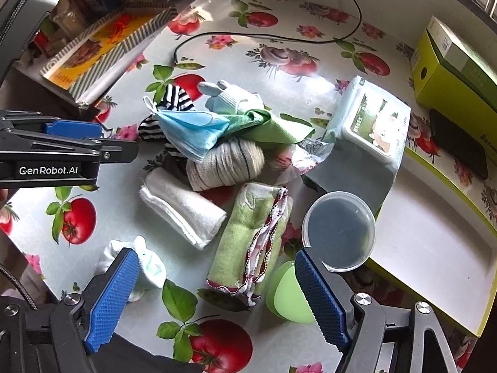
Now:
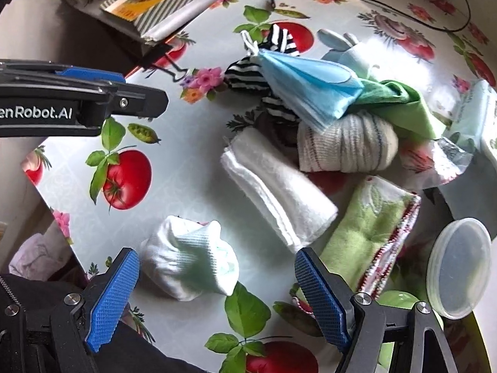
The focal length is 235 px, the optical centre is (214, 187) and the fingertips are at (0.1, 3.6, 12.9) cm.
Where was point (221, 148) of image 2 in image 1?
[139, 186]
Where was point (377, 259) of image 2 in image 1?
[254, 239]
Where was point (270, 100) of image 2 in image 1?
[168, 145]
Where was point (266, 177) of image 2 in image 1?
[170, 200]
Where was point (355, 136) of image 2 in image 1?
[225, 158]
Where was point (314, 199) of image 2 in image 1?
[206, 208]
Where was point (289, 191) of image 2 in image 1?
[186, 206]
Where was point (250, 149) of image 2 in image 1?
[157, 183]
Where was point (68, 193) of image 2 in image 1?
[34, 239]
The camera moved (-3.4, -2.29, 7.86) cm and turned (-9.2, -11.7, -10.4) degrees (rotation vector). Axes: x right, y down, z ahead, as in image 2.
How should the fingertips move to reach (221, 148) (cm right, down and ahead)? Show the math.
Match in image 1: (139, 186)
Lens distortion: too large to triangulate
Depth by eye ≈ 22.1 cm
Right of the camera = (x - centre x) · depth / focal length = (221 - 214) · 22.1 / 235 = 0.7 cm
Down from the camera = (y - centre y) · depth / focal length = (148 - 187) · 22.1 / 235 = -3.7 cm
From the fingertips = (right, down, depth) - fingertips = (0.7, -3.7, 22.1) - (0.1, 3.6, 12.9) = (0.6, -7.3, 9.2) cm
Is that point where the fingertips would close? no
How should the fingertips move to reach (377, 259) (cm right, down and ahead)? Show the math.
Match in image 1: (254, 239)
Lens distortion: too large to triangulate
Depth by eye ≈ 12.0 cm
Right of the camera ≈ 10.5 cm
Down from the camera ≈ 4.6 cm
From the fingertips = (right, down, depth) - fingertips = (10.5, 4.6, 12.0) - (0.1, 3.6, 12.9) = (10.4, 1.0, -0.9) cm
Is that point where the fingertips would close? no
